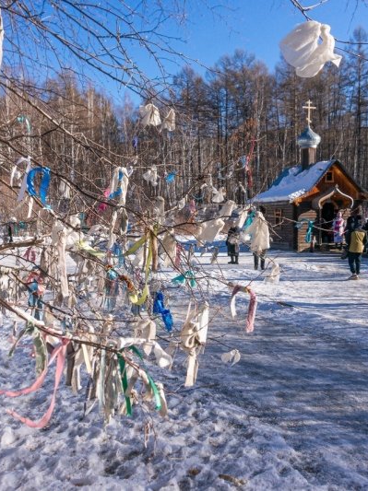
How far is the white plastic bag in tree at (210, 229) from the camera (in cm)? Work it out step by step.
Edges: (220, 217), (201, 243)
True size: about 17.0 cm
Size in the image = sqrt((220 - 201)^2 + (243 - 217)^2) = 32 px
Focal length: about 450 px
Depth = focal length * true size / size in the image = 450 * 17.0 / 32 = 239.1 cm
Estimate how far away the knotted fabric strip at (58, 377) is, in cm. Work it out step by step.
Edges: (69, 340), (11, 416)
True size: about 42.2 cm
Size in the image = sqrt((69 - 11)^2 + (416 - 340)^2) = 96 px
Depth = focal length * true size / size in the image = 450 * 42.2 / 96 = 197.8 cm
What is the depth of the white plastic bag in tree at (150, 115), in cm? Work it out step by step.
Edges: (150, 103), (150, 126)
True size: about 15.6 cm
Size in the image = 126 - 103 = 23 px
Depth = focal length * true size / size in the image = 450 * 15.6 / 23 = 305.2 cm
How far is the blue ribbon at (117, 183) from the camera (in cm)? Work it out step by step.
Edges: (120, 168), (114, 198)
True size: about 18.8 cm
Size in the image = sqrt((120 - 114)^2 + (198 - 168)^2) = 31 px
Depth = focal length * true size / size in the image = 450 * 18.8 / 31 = 272.9 cm
